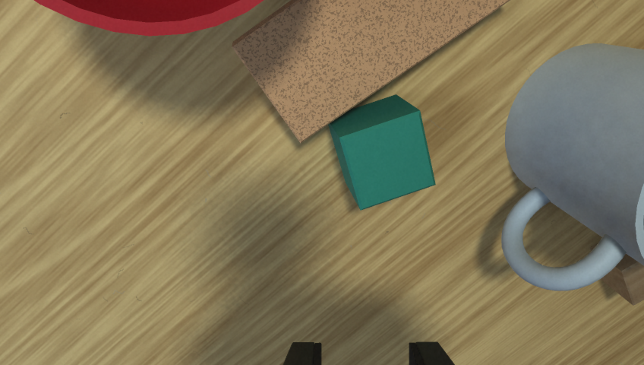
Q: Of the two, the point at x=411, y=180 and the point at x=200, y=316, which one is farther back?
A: point at x=200, y=316
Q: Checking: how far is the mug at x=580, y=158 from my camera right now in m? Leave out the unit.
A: 0.190
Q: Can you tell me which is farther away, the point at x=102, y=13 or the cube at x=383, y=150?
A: cube at x=383, y=150
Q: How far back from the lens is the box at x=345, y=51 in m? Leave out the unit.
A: 0.193
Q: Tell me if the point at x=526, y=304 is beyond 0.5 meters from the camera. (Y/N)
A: N
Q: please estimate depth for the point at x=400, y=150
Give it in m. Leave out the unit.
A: 0.201
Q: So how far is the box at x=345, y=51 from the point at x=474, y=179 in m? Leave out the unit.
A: 0.107
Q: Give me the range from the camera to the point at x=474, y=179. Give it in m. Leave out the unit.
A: 0.253
